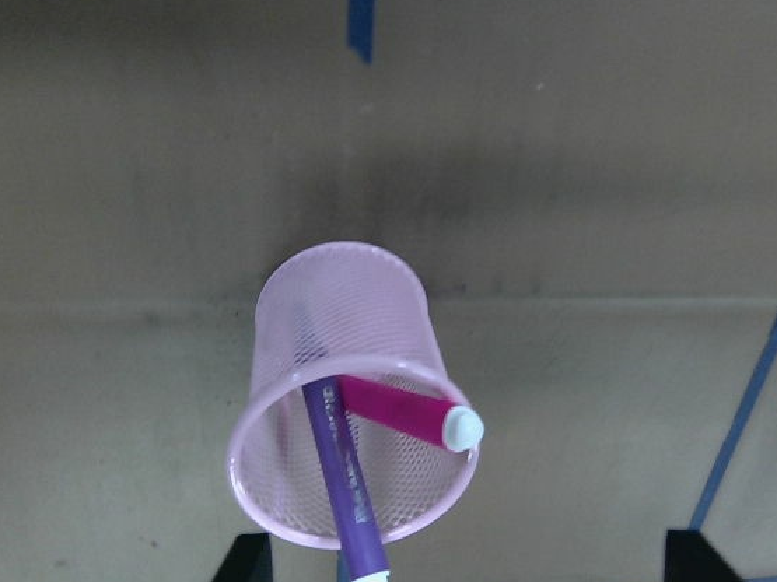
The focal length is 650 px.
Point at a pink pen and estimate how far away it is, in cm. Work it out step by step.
Pixel: (450, 426)
Edge pixels: (402, 431), (414, 394)
Size in pixels = √((414 - 402)² + (431 - 394)²) = 39 px
True size ≈ 1.4 cm
Distance = focal length × true size / size in pixels = 650 × 1.4 / 39 = 23.3 cm
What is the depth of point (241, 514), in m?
0.36
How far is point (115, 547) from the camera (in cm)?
34.8
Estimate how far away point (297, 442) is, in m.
0.27
